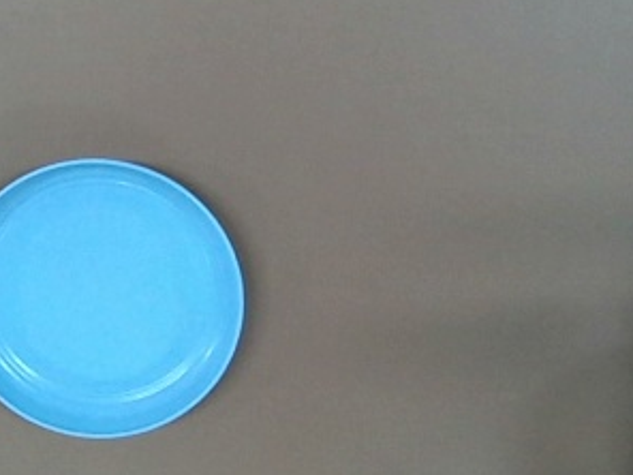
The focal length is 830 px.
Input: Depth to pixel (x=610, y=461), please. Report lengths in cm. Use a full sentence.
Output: The camera sees pixel (x=610, y=461) at a depth of 64.1 centimetres.
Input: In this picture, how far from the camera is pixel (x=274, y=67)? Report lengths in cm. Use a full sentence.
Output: From where the picture was taken, pixel (x=274, y=67) is about 54.7 centimetres away.
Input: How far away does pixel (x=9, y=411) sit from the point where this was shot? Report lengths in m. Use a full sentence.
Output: Pixel (x=9, y=411) appears at a camera distance of 0.581 metres.
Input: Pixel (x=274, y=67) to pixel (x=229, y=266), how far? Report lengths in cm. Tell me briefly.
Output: Straight-line distance, pixel (x=274, y=67) to pixel (x=229, y=266): 13.6 centimetres.
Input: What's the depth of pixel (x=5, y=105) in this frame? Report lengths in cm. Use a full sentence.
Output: Pixel (x=5, y=105) has a depth from the camera of 53.2 centimetres.
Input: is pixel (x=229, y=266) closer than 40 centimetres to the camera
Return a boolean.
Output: false
